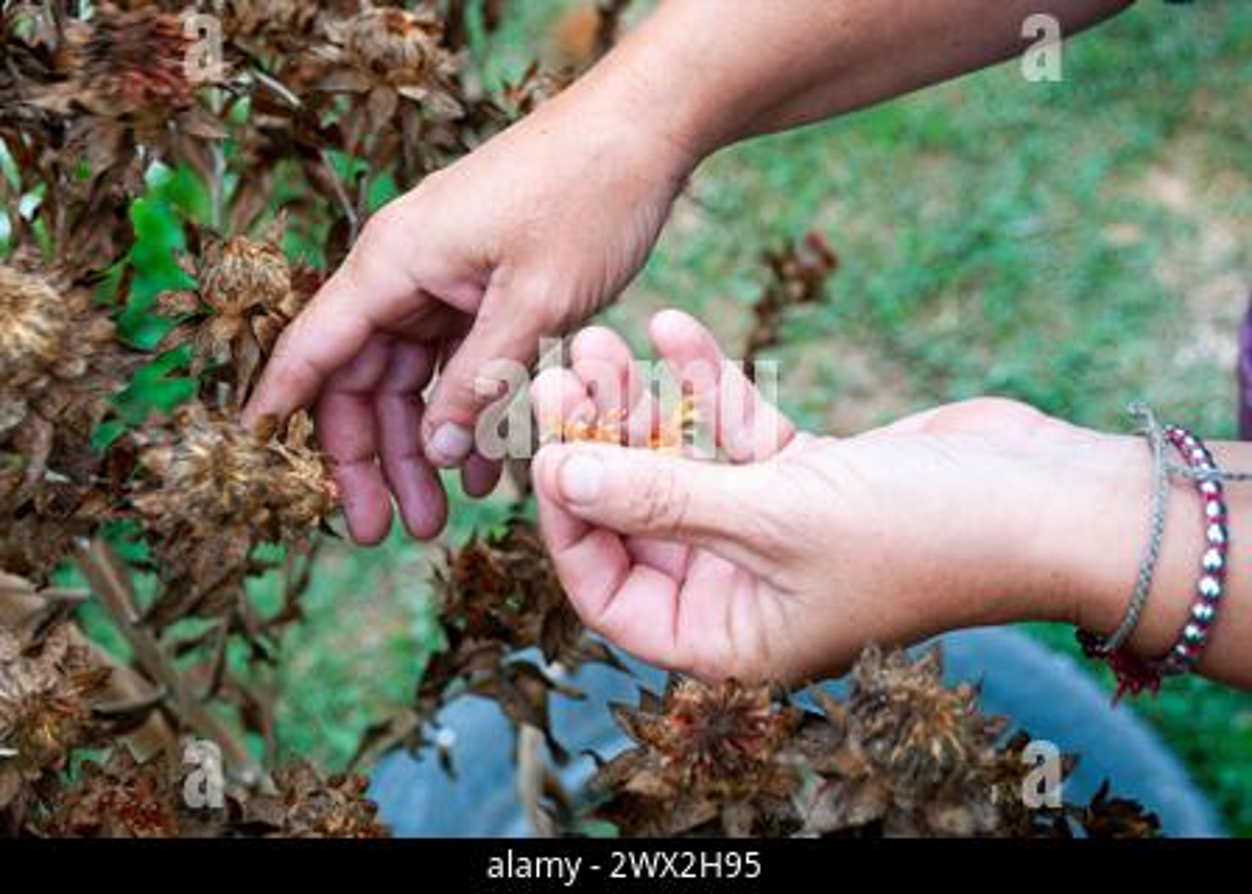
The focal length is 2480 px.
Camera distance of the gray plastic pot?
A: 914 millimeters B: 4317 millimeters C: 1533 millimeters D: 2573 millimeters
=> A: 914 millimeters
Depth of the plant stem seen at 157,657 from the viewer?
A: 778 millimeters B: 444 millimeters
=> A: 778 millimeters
Estimate the distance that separates the spot at pixel 23,76 and the gray plastic pot seen at 968,655.
A: 240 millimeters B: 74 millimeters C: 133 millimeters D: 430 millimeters
=> D: 430 millimeters
So how far away from us is the elastic bead bracelet seen at 1208,574 in this picture?
A: 644 millimeters B: 1001 millimeters
=> A: 644 millimeters
In terms of distance to the camera, which is greater: the spot at pixel 392,283 or the spot at pixel 1013,699?
A: the spot at pixel 392,283 B: the spot at pixel 1013,699
=> B: the spot at pixel 1013,699
Find the distance between the spot at pixel 1,121 and the camera.
A: 149 millimeters B: 309 millimeters C: 641 millimeters
=> C: 641 millimeters
Estimate the camera's range to the spot at pixel 23,76.
A: 181 millimeters B: 638 millimeters C: 340 millimeters
=> B: 638 millimeters
What's the spatial distance between the plant stem seen at 157,657 and the elastic bead bracelet seen at 1208,574?
A: 706 millimeters B: 153 millimeters C: 71 millimeters D: 329 millimeters
=> D: 329 millimeters
